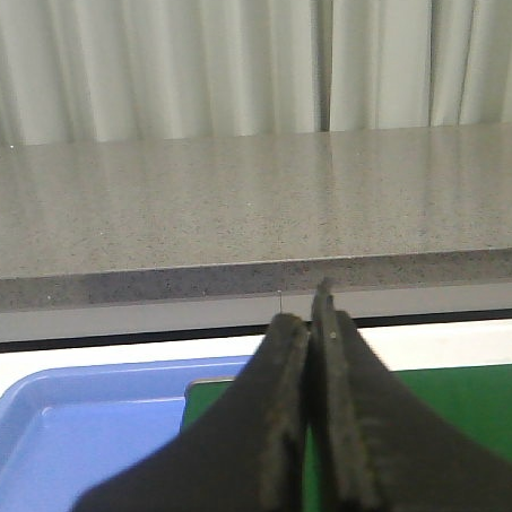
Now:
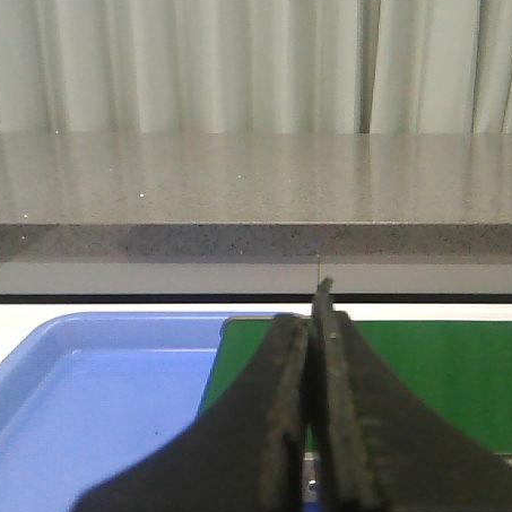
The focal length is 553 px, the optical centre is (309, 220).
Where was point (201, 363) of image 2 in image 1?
[171, 413]
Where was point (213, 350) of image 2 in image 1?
[182, 399]
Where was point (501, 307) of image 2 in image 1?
[455, 327]
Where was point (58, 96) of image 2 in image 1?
[9, 108]
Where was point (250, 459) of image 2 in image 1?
on the gripper
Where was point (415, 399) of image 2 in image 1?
on the gripper
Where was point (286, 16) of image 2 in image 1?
[238, 17]
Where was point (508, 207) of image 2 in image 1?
[458, 228]
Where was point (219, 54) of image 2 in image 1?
[173, 58]
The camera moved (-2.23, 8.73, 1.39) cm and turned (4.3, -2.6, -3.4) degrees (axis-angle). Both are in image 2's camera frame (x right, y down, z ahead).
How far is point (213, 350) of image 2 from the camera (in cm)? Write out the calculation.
Same point in image 1: (182, 399)
Lens distortion: small
Without the rotation = (182, 399) rotated by (-4.3, 2.6, 3.4) degrees = (193, 437)
Shift in y = 437 - 350 = 87 px
Pixels from centre = 437 - 220 = 217 px
Depth = (focal length * move down - pixels from centre * move ahead) / shift = (553 * 8.73 - 217 * 1.39) / 87 = (4827.69 - 301.63) / 87 = 4526.06 / 87 = 52.0 cm
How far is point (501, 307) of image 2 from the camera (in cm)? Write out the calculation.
Same point in image 1: (455, 327)
Lens distortion: small
Without the rotation = (455, 327) rotated by (-4.3, 2.6, 3.4) degrees = (477, 382)
Shift in y = 382 - 307 = 75 px
Pixels from centre = 382 - 220 = 162 px
Depth = (focal length * move down - pixels from centre * move ahead) / shift = (553 * 8.73 - 162 * 1.39) / 75 = (4827.69 - 225.18) / 75 = 4602.51 / 75 = 61.4 cm
